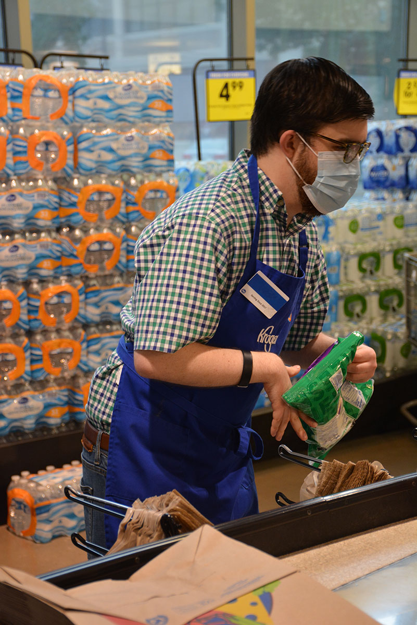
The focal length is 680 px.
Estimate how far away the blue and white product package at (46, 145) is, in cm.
334.4
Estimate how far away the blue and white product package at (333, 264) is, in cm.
431.2
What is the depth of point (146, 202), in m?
3.629
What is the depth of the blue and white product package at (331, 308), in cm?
435.2
